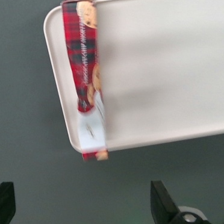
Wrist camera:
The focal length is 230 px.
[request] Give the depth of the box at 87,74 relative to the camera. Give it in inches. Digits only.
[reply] 12.0
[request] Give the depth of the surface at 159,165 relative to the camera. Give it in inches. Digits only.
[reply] 18.3
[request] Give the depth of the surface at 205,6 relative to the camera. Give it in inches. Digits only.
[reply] 13.8
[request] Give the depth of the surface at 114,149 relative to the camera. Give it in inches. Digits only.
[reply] 17.2
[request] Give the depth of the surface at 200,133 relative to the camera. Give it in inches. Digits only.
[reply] 17.3
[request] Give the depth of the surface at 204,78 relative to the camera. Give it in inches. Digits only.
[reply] 15.6
